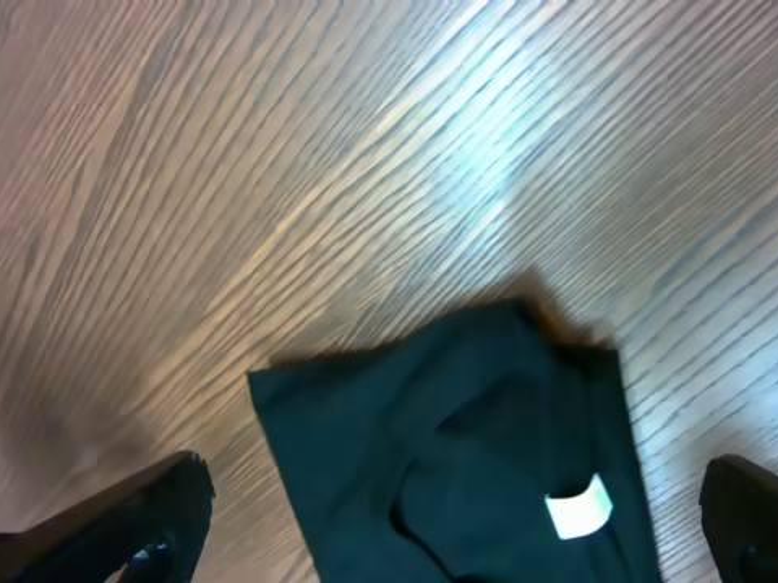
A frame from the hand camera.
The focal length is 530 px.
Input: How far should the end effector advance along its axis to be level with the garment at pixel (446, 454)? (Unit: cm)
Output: Roughly 16.2 cm.
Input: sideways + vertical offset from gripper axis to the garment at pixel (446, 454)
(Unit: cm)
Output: Left 0.6 cm; down 13.9 cm.
